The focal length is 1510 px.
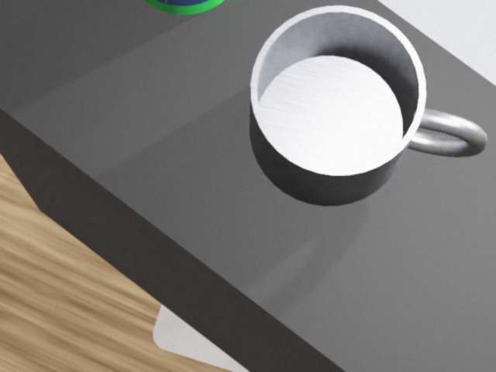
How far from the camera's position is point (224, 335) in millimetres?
1091

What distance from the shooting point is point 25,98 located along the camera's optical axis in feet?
2.635

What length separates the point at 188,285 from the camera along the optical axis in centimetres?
94.5

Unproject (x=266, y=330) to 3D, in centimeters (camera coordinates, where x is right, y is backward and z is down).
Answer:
(1.0, -86.5, 8.3)

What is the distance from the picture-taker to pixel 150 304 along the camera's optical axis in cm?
124.0

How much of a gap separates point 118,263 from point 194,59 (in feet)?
1.293

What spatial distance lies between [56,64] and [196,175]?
0.316ft

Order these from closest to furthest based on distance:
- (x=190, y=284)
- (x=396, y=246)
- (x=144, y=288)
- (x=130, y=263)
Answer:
(x=396, y=246) < (x=190, y=284) < (x=130, y=263) < (x=144, y=288)

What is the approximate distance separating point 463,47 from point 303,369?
0.708 ft

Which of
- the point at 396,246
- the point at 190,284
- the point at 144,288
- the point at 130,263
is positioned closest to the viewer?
the point at 396,246

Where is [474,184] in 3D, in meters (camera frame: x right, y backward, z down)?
(0.120, -0.796, -0.001)

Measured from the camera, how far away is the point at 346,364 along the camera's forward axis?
77.6cm

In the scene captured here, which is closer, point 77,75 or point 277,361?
point 77,75

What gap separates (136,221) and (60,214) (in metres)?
0.318

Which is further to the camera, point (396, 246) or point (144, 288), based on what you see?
point (144, 288)

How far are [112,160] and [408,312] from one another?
0.174 metres

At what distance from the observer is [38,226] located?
125.2cm

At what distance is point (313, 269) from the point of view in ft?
2.579

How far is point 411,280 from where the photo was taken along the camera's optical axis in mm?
785

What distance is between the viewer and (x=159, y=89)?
80.5 centimetres

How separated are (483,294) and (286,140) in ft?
0.428

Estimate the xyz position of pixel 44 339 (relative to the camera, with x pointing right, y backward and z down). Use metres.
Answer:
(-0.166, -1.234, 0.126)

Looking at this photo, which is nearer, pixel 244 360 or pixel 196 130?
pixel 196 130
